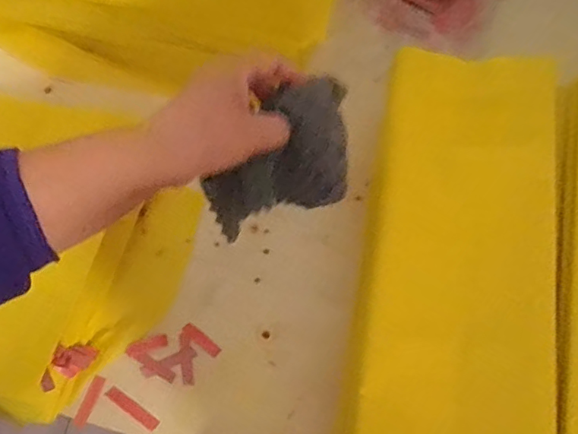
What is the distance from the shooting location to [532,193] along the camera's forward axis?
433 millimetres

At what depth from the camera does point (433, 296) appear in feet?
1.31

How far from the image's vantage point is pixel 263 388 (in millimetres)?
456

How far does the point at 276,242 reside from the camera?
0.51m

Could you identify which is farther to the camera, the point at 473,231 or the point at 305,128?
the point at 473,231

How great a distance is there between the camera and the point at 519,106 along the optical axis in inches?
18.79

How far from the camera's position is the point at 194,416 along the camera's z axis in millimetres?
441

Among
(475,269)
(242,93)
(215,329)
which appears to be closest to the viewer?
(242,93)

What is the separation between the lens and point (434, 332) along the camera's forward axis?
1.289ft

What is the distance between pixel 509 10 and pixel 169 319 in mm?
526

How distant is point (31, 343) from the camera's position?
0.40 meters

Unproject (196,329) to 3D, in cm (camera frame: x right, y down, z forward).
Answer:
(-8.5, 10.3, 46.9)

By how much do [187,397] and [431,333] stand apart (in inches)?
8.28

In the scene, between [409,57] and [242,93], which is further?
[409,57]

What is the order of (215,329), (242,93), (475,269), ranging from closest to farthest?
(242,93) → (475,269) → (215,329)

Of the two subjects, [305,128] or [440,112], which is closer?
[305,128]

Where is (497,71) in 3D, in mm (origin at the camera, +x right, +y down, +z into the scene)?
(176, -123, 502)

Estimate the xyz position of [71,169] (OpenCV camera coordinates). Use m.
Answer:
(-0.125, -0.028, 0.291)

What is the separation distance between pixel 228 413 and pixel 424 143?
285 millimetres

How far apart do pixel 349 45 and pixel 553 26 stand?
24.3 centimetres

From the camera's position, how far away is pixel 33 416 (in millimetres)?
403

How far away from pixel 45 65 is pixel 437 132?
0.44 metres
